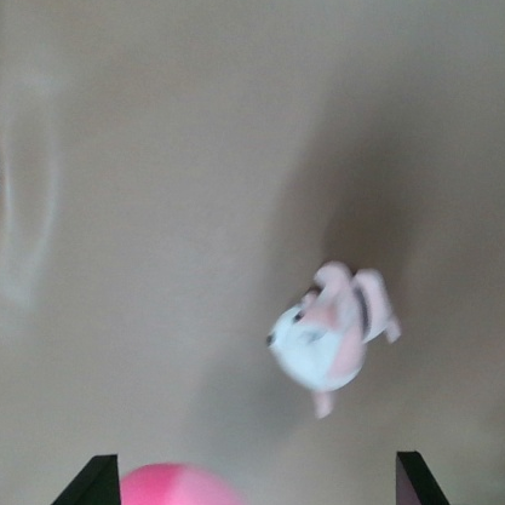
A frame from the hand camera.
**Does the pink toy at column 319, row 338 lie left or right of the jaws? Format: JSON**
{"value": "right"}

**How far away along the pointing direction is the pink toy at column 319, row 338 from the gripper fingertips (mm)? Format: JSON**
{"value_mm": 363}

